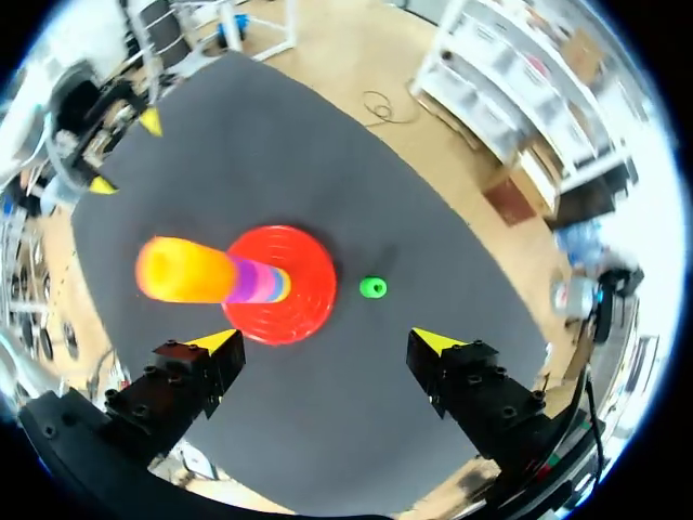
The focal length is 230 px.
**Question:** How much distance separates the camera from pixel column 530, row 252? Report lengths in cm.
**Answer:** It's about 112.5 cm away.

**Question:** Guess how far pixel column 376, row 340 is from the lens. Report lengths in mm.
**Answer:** Looks like 323 mm.

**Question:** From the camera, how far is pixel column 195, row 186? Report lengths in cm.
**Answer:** It's 34.1 cm away.

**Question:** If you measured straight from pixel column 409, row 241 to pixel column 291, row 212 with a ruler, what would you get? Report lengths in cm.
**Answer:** That's roughly 18.8 cm.

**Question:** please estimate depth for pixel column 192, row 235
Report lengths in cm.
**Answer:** It's about 32.9 cm away.

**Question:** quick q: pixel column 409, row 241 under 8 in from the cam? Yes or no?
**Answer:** No.

